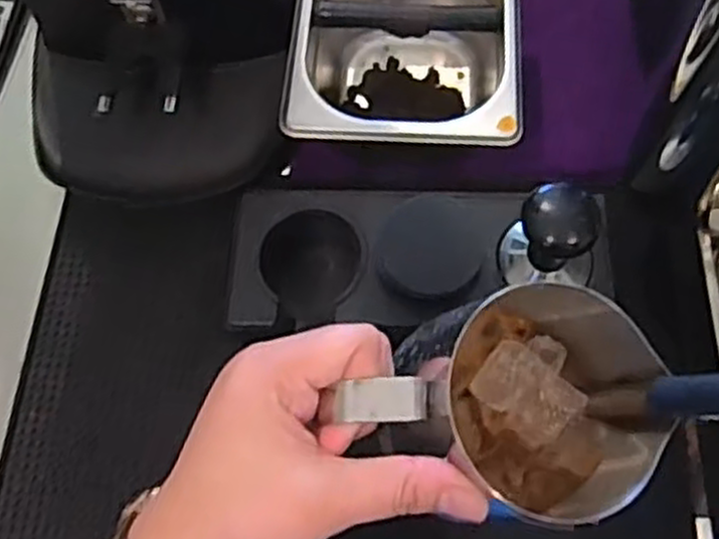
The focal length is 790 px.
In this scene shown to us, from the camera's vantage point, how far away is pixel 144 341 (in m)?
0.597

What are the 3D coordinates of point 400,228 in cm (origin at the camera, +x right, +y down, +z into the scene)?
(2.6, -2.7, 49.3)

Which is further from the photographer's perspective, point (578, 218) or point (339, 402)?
point (578, 218)

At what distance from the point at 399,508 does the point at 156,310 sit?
0.357 m

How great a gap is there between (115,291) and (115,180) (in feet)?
0.260

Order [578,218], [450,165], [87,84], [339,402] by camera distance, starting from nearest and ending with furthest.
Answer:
[339,402] < [578,218] < [87,84] < [450,165]

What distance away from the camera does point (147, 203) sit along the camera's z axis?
588 millimetres

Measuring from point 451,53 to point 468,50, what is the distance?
15mm

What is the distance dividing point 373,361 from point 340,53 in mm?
400

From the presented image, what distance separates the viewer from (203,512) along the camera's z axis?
29.0cm

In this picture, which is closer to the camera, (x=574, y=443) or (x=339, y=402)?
(x=339, y=402)

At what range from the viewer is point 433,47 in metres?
0.648

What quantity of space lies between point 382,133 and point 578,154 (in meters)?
0.185

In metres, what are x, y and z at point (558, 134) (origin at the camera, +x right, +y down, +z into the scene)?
(0.161, -0.110, 0.621)

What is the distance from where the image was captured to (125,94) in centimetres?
55.9

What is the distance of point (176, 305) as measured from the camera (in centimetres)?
60.0

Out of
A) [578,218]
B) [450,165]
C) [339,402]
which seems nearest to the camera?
[339,402]

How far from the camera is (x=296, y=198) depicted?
512mm

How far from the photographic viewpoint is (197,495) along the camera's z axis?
0.961 feet

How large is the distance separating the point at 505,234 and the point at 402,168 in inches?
5.70

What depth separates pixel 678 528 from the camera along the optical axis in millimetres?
511

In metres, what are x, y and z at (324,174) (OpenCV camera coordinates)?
(-0.026, -0.075, 0.607)

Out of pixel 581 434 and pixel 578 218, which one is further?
pixel 578 218
